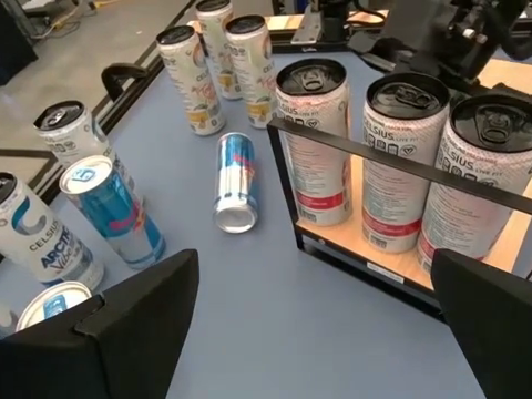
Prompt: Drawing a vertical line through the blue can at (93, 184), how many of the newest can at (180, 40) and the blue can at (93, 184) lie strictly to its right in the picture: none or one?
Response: one

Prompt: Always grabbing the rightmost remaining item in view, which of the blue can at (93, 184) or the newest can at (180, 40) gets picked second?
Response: the blue can

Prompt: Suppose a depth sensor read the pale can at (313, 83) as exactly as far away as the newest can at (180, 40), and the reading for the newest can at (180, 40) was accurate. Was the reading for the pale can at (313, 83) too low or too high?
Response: too high

